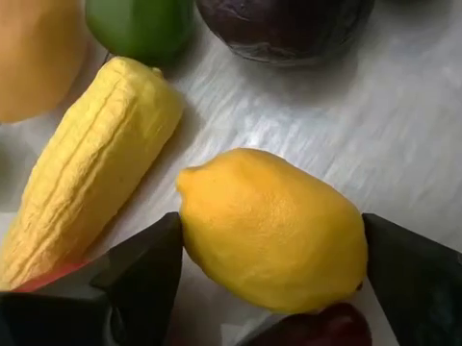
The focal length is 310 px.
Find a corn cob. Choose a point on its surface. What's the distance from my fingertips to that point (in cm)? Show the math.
Where the fingertips would meet: pixel (272, 230), depth ≈ 11.0 cm
Corn cob: pixel (87, 168), depth ≈ 12.0 cm
Ahead = object depth - fingertip depth = 12.0 - 11.0 = 1.0 cm
Right of the fingertips ≈ -7.1 cm
Down from the fingertips ≈ -2.2 cm
Distance = √(ahead² + right² + down²) = √(1.0² + (-7.1)² + (-2.2)²) = 7.5 cm
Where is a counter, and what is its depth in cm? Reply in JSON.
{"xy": [453, 114], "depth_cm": 12.9}
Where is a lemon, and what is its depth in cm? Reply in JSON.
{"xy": [271, 229], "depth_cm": 8.9}
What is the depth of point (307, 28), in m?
0.101
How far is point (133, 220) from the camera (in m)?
0.152
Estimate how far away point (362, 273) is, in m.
0.094
